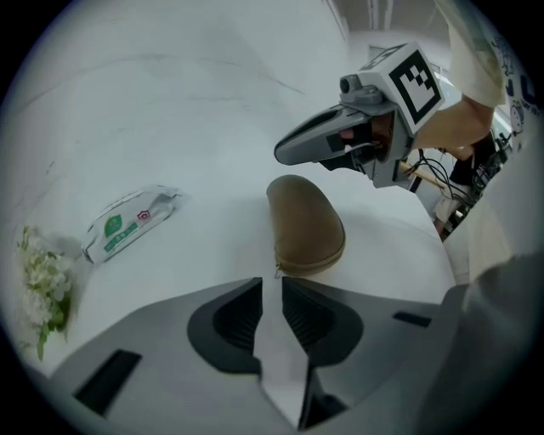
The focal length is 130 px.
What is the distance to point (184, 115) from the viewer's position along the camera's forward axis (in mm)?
203

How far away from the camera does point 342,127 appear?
3.63 inches

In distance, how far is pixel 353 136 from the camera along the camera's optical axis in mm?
107

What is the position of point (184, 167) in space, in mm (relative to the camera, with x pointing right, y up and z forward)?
(-210, 120, 260)

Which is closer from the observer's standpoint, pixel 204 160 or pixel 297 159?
pixel 297 159

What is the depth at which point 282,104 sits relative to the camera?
0.413 metres

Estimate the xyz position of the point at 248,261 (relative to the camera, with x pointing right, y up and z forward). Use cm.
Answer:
(-2.8, -5.0, 14.2)

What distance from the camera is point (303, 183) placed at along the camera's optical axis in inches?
5.83

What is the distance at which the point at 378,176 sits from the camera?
139 mm

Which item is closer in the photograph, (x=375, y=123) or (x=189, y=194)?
(x=375, y=123)

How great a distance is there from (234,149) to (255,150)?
0.080m

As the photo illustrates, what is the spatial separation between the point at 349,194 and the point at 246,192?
0.748ft

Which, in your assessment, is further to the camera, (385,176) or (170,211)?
(170,211)

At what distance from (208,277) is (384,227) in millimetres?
278

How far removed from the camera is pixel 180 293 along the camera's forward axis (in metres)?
0.106

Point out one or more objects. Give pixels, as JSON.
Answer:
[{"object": "case", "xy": [307, 224]}]

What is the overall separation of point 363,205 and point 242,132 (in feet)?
1.252

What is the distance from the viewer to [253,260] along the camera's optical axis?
0.144 meters
